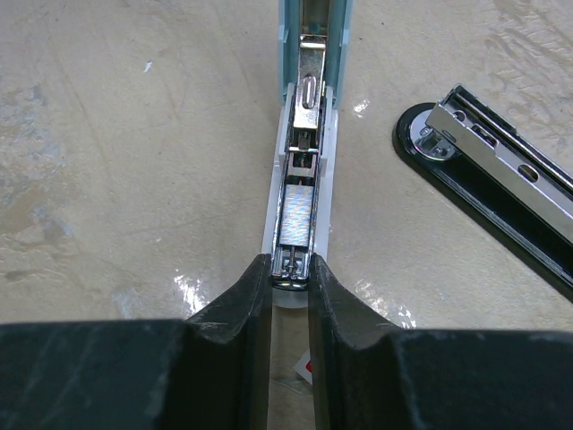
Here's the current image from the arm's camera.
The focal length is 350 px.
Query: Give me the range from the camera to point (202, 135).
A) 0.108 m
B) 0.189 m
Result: B) 0.189 m
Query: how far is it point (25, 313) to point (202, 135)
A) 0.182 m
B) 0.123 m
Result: B) 0.123 m
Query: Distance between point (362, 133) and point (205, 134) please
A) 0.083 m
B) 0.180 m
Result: A) 0.083 m
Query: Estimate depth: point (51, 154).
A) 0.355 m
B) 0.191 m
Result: B) 0.191 m
